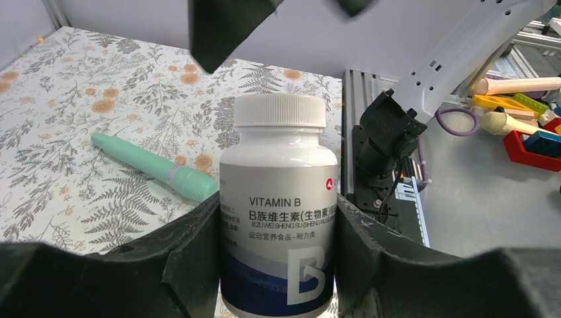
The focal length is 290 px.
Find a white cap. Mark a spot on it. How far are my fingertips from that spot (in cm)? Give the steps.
Where the fingertips would meet: at (277, 198), depth: about 14.9 cm
White cap: at (263, 109), depth: about 10.3 cm
Forward = object depth - fingertip depth = 10.3 - 14.9 = -4.6 cm
Right of the fingertips: about -0.4 cm
Down from the fingertips: about -3.8 cm
Total distance = sqrt(forward^2 + right^2 + down^2) = sqrt((-4.6)^2 + (-0.4)^2 + (-3.8)^2) = 6.0 cm
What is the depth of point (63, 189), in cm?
42.8
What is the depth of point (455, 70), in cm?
36.3
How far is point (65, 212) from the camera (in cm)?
40.7
